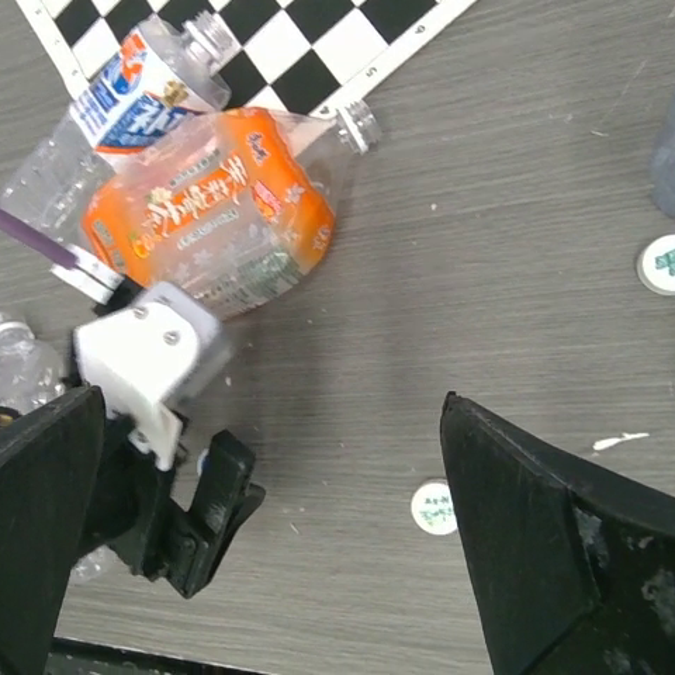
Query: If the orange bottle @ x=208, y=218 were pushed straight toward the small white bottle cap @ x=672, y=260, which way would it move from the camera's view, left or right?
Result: right
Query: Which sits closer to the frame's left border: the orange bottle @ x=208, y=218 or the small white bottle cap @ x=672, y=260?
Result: the orange bottle
